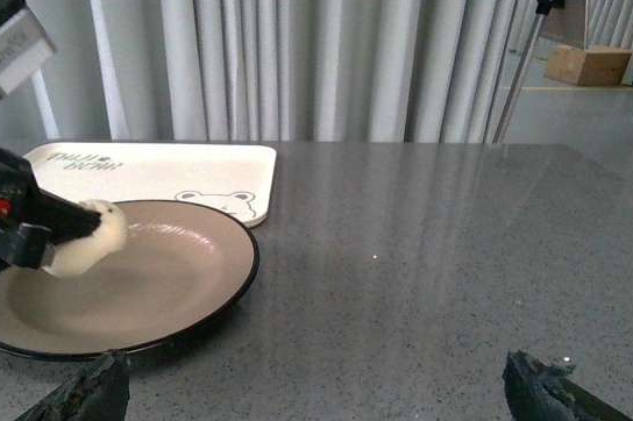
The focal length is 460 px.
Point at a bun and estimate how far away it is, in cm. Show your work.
Position in the image: (89, 243)
Edge pixels: (67, 277), (114, 203)
Size in pixels = √((114 - 67)² + (277 - 203)²) = 88 px
True size ≈ 6.3 cm
Depth = focal length × true size / size in pixels = 460 × 6.3 / 88 = 32.9 cm
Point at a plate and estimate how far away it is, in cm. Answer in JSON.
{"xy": [177, 291], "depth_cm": 37.7}
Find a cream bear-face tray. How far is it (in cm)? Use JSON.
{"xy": [165, 168], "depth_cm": 67.5}
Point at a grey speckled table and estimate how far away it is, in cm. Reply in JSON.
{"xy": [420, 268], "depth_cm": 44.3}
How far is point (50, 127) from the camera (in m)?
0.809
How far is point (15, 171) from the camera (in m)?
0.259
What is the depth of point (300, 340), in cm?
35.4
